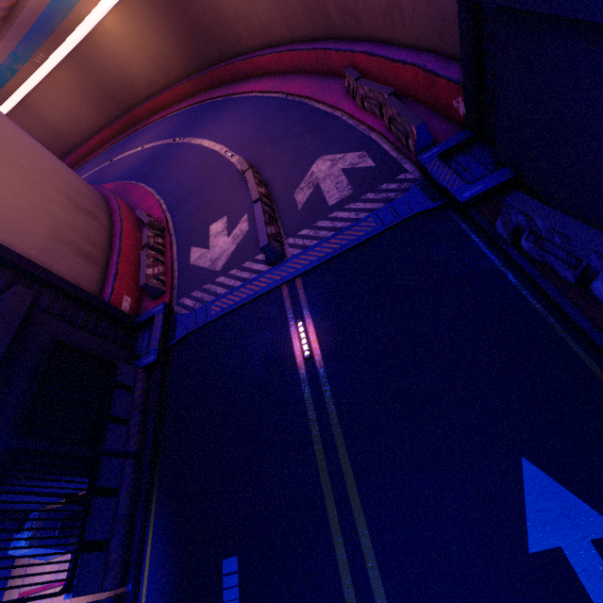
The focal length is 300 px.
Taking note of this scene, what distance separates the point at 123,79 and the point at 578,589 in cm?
4396

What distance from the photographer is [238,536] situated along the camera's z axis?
6.03m

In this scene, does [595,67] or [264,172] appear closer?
[595,67]

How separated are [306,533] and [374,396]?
9.05ft

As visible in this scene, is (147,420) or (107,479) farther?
(147,420)

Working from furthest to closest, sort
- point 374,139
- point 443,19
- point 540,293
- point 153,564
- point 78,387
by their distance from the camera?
point 374,139
point 443,19
point 78,387
point 153,564
point 540,293

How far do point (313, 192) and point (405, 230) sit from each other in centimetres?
432

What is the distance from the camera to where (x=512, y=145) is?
21.6ft

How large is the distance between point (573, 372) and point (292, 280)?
21.6 ft

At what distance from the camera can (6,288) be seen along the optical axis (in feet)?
26.9

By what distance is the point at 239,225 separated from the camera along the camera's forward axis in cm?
1240

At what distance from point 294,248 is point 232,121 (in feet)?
48.3

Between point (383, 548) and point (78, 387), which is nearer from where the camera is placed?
point (383, 548)

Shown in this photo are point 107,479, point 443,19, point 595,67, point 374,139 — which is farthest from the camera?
point 374,139

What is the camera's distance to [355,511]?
532cm

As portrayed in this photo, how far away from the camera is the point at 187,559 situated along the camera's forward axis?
6.27 m

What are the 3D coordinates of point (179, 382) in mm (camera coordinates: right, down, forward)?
(-3683, 2451, 9152)

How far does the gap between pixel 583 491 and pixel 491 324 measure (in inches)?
109

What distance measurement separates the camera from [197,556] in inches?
244

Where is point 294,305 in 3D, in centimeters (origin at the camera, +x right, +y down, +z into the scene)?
(-19, 10, 859)

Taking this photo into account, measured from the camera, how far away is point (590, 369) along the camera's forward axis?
483 cm

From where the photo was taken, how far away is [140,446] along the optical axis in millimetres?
8227

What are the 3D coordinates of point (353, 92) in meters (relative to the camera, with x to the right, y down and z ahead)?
(2.21, -8.90, 12.80)
